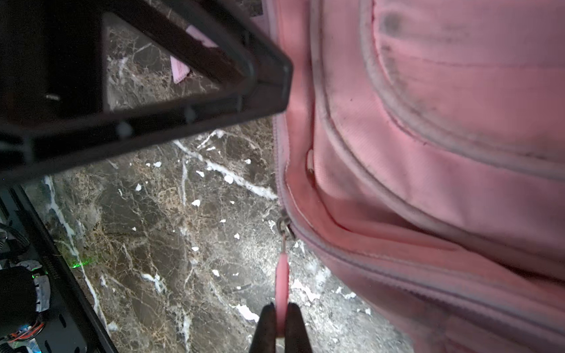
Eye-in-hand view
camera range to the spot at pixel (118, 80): 227 millimetres
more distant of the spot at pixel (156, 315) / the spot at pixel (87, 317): the spot at pixel (87, 317)
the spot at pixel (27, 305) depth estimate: 217 millimetres
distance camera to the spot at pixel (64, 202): 249 millimetres
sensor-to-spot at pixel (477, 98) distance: 90 millimetres
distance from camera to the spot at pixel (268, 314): 82 millimetres
